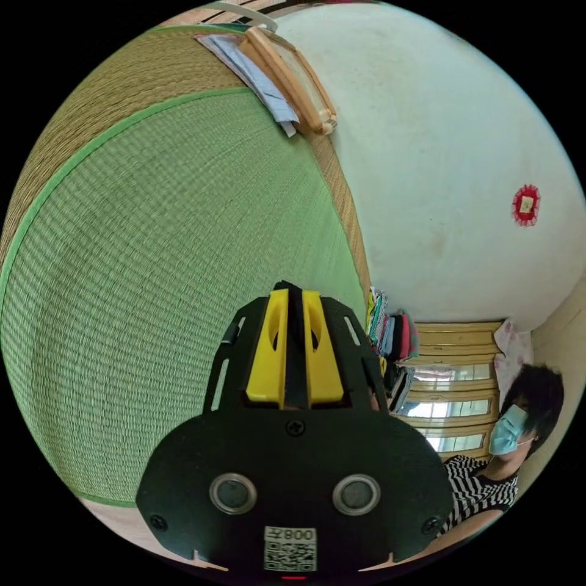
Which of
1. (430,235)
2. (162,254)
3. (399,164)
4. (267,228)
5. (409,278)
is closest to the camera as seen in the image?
(162,254)

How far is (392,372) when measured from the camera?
1368 millimetres

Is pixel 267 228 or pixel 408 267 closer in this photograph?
pixel 267 228

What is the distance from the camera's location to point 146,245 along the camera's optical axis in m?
0.127

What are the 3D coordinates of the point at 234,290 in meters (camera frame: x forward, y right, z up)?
(0.233, -0.087, 0.011)

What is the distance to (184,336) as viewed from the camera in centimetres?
16.7

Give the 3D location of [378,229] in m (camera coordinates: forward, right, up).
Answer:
(1.001, 0.539, 0.447)

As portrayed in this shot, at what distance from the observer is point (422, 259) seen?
1.081 metres

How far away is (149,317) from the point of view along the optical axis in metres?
0.132

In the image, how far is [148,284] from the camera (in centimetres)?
13.1

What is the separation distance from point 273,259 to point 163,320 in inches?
8.28

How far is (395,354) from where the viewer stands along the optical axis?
1.511 m

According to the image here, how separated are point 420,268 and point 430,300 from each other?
560 millimetres

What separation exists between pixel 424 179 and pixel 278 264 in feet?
2.995

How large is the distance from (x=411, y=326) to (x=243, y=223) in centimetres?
188.1

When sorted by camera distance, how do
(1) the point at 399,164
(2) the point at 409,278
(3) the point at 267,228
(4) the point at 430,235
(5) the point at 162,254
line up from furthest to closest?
(2) the point at 409,278
(4) the point at 430,235
(1) the point at 399,164
(3) the point at 267,228
(5) the point at 162,254

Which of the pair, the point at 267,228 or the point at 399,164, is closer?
the point at 267,228

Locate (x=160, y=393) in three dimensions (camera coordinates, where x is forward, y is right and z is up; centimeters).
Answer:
(13.2, -14.5, -10.1)

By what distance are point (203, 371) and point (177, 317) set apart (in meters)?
0.075

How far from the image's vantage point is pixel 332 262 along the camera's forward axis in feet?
1.871

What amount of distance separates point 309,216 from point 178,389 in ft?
1.491

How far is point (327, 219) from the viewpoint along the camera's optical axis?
538 millimetres

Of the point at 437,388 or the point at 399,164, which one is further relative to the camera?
the point at 437,388
